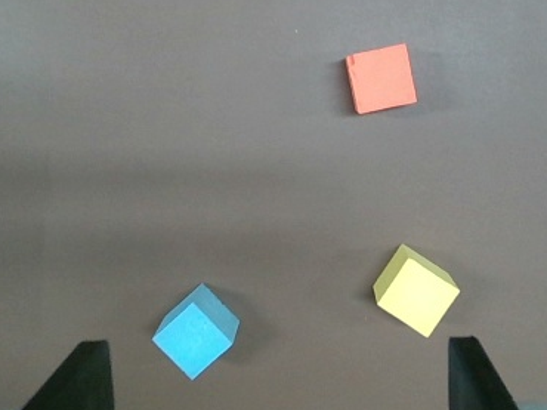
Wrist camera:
1. quick check: the yellow block at pixel (416,290) left or right of the tool tip
right
2. find the forward offset of the yellow block at pixel (416,290) from the fingertips along the approach axis
I need it in centimetres. Round it. Don't use digits.
forty centimetres
